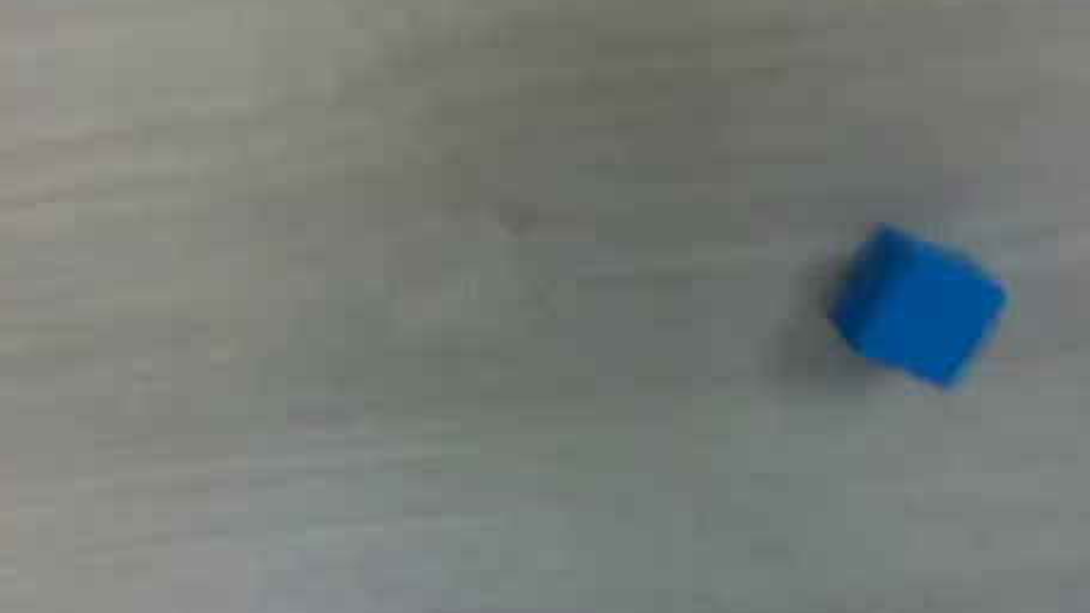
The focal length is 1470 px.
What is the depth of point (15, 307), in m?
0.340
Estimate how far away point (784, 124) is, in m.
0.331
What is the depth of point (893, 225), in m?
0.340
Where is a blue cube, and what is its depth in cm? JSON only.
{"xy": [917, 307], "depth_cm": 32.1}
